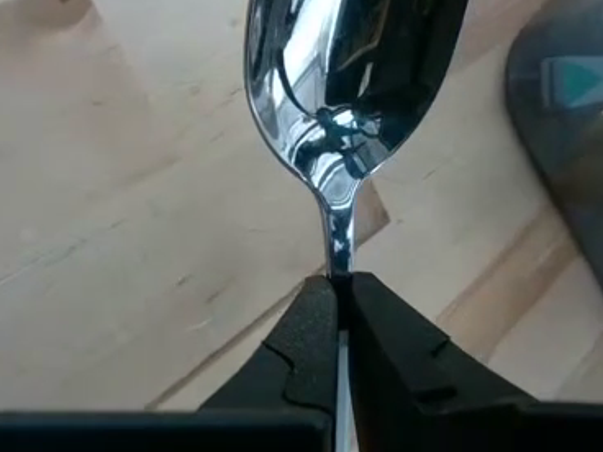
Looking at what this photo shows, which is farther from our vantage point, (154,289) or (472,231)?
(472,231)

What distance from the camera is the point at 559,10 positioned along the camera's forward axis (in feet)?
0.58

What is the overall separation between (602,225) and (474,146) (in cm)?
5.3

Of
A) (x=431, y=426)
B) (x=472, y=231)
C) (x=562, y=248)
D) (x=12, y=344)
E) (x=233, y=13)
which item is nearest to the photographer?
(x=431, y=426)

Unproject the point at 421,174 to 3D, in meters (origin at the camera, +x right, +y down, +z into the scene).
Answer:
(0.035, -0.015, 0.157)

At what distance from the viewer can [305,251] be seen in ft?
0.45

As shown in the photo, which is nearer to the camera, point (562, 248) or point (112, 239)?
point (112, 239)

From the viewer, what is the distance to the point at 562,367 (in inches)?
7.56

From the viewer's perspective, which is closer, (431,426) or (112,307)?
(431,426)

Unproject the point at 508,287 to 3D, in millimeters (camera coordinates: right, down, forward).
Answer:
(68, 20, 177)

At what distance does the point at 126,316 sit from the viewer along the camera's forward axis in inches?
4.46

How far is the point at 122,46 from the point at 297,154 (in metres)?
0.05

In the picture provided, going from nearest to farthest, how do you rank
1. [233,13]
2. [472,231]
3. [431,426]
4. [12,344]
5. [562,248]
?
[431,426]
[12,344]
[233,13]
[472,231]
[562,248]

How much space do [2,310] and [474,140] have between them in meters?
0.14

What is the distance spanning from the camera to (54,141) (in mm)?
105

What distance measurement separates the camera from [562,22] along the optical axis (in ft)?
0.56

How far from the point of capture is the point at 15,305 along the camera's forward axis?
102mm

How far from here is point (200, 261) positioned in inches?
4.79

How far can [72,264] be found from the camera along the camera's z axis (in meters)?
0.11

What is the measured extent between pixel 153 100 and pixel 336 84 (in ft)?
0.14

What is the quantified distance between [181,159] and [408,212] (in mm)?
69

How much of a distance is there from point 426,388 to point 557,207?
0.493 feet

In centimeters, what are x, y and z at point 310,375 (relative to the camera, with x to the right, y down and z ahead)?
(0.1, 1.8, 6.7)
